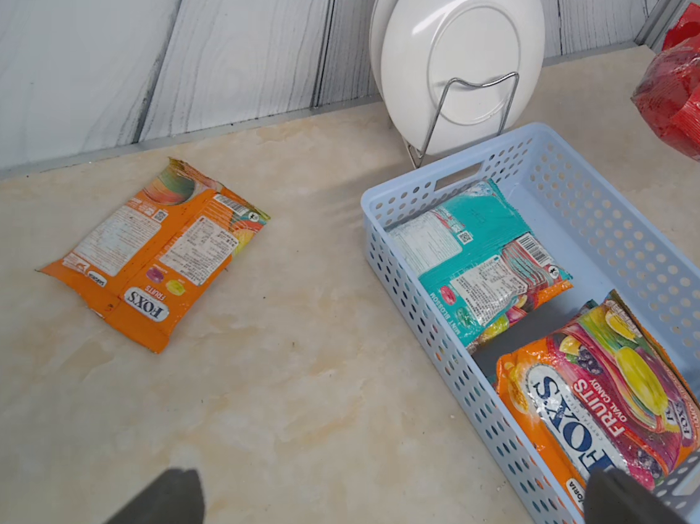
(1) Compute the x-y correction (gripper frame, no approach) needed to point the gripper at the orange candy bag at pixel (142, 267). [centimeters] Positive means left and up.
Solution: [+22.0, -10.4]
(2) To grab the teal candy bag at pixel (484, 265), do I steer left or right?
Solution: right
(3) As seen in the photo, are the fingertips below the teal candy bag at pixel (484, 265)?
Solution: Yes
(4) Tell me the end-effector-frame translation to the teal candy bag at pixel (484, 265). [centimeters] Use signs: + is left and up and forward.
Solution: [-10.1, -11.2, +28.7]
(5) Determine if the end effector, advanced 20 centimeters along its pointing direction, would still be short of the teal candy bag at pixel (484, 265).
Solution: Yes
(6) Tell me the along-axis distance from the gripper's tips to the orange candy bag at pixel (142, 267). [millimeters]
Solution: 269
